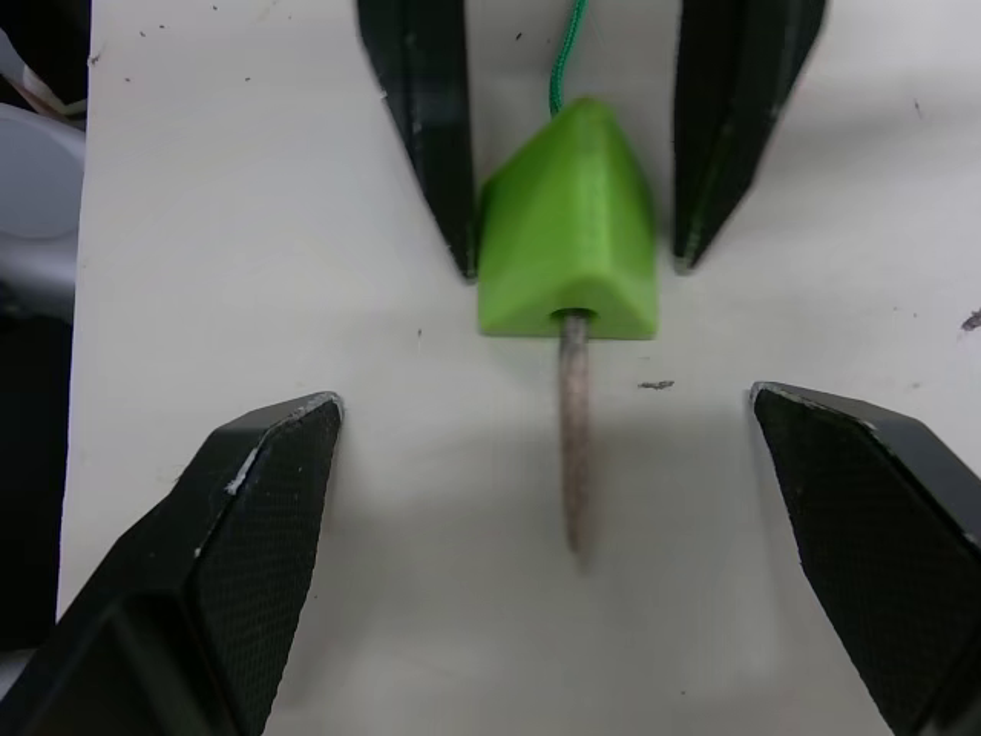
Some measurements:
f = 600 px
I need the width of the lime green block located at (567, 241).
29 millimetres
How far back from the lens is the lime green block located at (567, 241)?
83 millimetres
